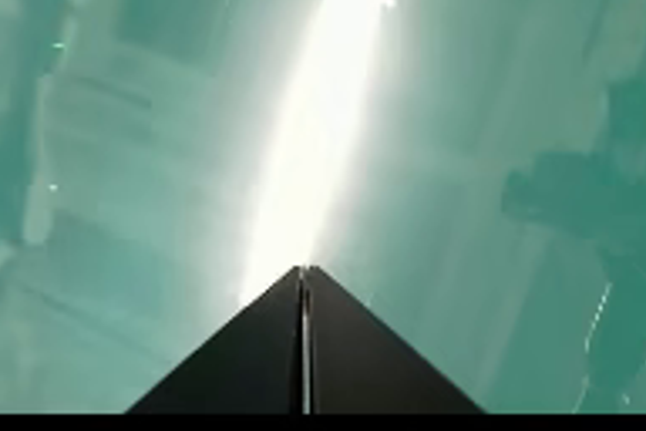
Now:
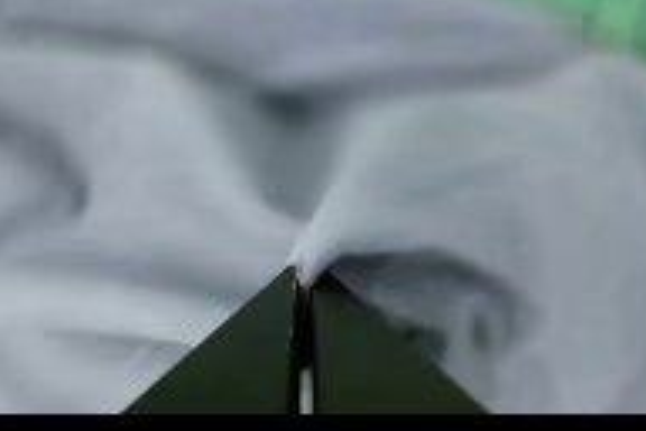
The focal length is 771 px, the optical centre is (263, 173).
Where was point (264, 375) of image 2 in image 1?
on the gripper
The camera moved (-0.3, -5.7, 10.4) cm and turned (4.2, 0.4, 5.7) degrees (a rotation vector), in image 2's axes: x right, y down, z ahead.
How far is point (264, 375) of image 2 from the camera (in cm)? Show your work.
In image 1: it moves with the camera, so can't triangulate
Estimated depth ≈ 11.8 cm
